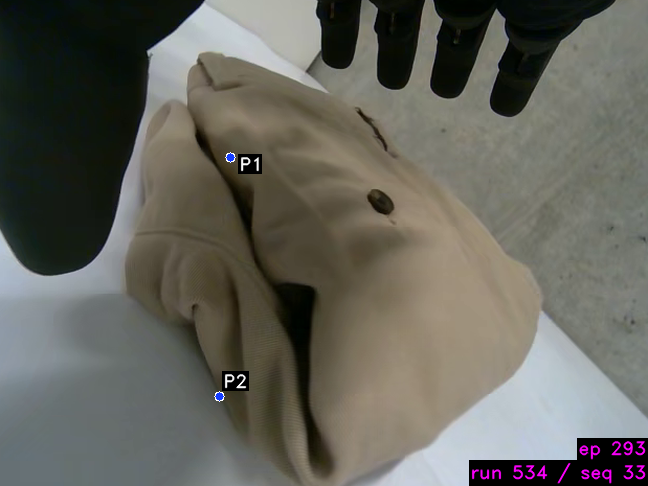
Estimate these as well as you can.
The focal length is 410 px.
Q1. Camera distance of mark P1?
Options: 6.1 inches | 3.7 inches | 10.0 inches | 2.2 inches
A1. 6.1 inches

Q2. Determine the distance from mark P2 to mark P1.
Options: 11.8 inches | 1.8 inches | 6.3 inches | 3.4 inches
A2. 3.4 inches

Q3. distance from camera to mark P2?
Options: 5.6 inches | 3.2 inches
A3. 5.6 inches

